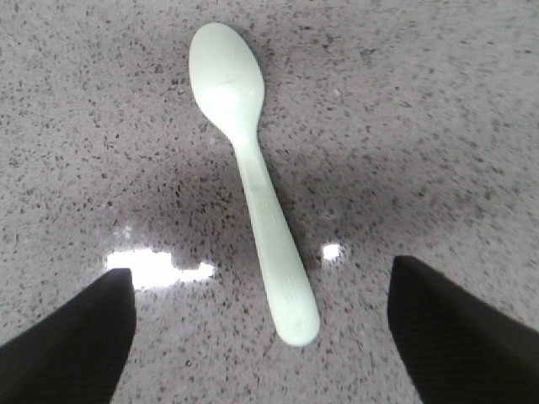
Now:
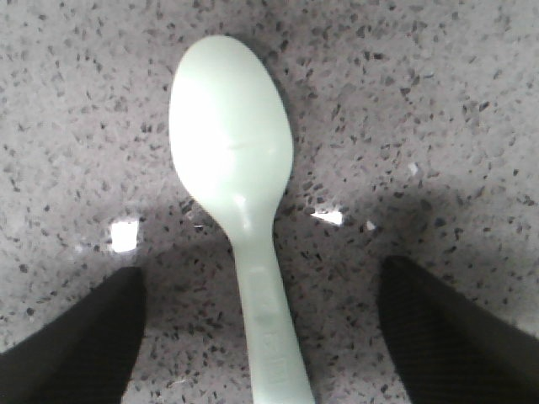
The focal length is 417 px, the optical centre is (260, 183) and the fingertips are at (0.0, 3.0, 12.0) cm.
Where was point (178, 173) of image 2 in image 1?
[197, 104]
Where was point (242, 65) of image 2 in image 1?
[228, 37]
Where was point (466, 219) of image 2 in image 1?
[372, 119]
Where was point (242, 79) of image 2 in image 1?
[230, 45]
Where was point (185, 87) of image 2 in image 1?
[197, 50]
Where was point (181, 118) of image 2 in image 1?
[196, 68]
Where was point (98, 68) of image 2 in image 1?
[143, 49]
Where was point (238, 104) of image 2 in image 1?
[229, 59]
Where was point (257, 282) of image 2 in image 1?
[250, 166]
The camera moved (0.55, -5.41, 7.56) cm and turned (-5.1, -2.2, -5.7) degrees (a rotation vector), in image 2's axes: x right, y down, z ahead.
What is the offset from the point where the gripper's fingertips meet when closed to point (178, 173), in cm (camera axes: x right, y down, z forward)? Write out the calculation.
In image 1: (197, 104)
Lens distortion: small
Corrected for the turn = (197, 104) rotated by (5.1, 2.2, 5.7) degrees = (222, 60)
Shift in y = 60 - 173 = -113 px
Pixels from centre = 60 - 183 = -123 px
Depth = (focal length * move down - pixels from centre * move ahead) / shift = (417 * (-5.41) - (-123) * 7.56) / (-113) = (-2255.97 - (-929.88)) / (-113) = -1326.09 / (-113) = 11.7 cm
Right of the camera = (x - centre x) * depth / focal length = (178 - 260) * 11.7 / 417 = -2.3 cm
Down from the camera = (y - centre y) * depth / focal length = (173 - 183) * 11.7 / 417 = -0.3 cm
Offset = (right, down, depth) - fingertips = (-2.3, -0.3, 11.7) - (0.0, 3.0, 12.0) = (-2.3, -3.3, -0.3) cm
Between the fingers? no
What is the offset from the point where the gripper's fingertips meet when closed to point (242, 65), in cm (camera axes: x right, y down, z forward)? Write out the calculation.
In image 1: (228, 37)
Lens distortion: small
Corrected for the turn = (228, 37) rotated by (5.1, 2.2, 5.7) degrees = (260, -8)
Shift in y = -8 - 65 = -73 px
Pixels from centre = -8 - 183 = -191 px
Depth = (focal length * move down - pixels from centre * move ahead) / shift = (417 * (-5.41) - (-191) * 7.56) / (-73) = (-2255.97 - (-1443.96)) / (-73) = -812.01 / (-73) = 11.1 cm
Right of the camera = (x - centre x) * depth / focal length = (242 - 260) * 11.1 / 417 = -0.5 cm
Down from the camera = (y - centre y) * depth / focal length = (65 - 183) * 11.1 / 417 = -3.1 cm
Offset = (right, down, depth) - fingertips = (-0.5, -3.1, 11.1) - (0.0, 3.0, 12.0) = (-0.5, -6.1, -0.9) cm
Between the fingers? no
